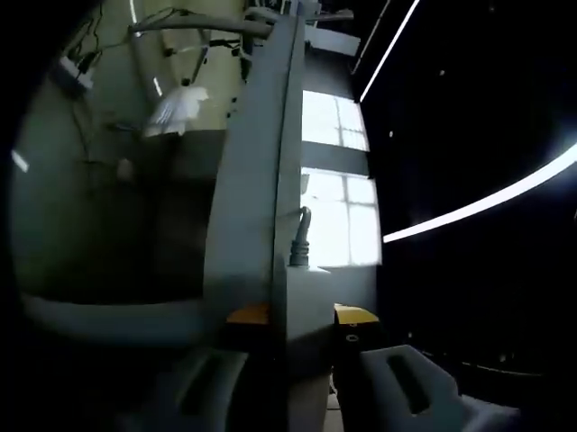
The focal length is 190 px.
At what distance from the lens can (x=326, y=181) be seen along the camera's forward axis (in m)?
3.212

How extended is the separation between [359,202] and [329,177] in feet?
2.206

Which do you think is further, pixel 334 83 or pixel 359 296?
pixel 334 83

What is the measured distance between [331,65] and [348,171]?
411.6 centimetres

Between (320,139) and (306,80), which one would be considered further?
(306,80)

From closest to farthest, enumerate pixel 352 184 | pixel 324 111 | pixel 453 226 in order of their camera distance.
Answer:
pixel 453 226
pixel 352 184
pixel 324 111

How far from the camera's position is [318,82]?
411.5 cm

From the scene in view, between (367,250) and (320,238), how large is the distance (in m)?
0.831

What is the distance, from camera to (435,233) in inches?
79.56

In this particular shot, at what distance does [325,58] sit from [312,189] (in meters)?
5.006

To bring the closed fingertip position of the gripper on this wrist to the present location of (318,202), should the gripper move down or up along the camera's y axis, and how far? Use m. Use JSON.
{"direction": "up", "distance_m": 0.297}

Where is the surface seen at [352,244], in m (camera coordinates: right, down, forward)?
(0.864, 0.440, 2.968)

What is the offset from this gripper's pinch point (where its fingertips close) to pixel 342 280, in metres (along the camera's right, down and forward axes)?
(0.666, 0.935, 2.667)

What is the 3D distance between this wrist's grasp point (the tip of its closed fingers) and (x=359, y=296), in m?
3.059

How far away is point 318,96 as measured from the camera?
3917 mm

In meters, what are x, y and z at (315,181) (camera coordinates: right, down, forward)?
(0.279, -0.609, 3.179)

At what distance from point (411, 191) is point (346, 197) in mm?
1118

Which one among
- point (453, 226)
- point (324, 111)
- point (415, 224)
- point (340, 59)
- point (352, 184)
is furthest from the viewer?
point (340, 59)

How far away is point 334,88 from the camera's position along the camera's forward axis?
4128 millimetres

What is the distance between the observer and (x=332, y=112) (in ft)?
12.470

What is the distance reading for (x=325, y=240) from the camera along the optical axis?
2922mm

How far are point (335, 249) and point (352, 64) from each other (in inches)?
214.02

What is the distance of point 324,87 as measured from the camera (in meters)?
4.072

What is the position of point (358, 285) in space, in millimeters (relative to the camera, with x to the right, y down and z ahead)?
(943, 1101, 2801)

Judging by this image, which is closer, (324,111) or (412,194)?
(412,194)

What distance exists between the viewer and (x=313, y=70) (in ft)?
13.941
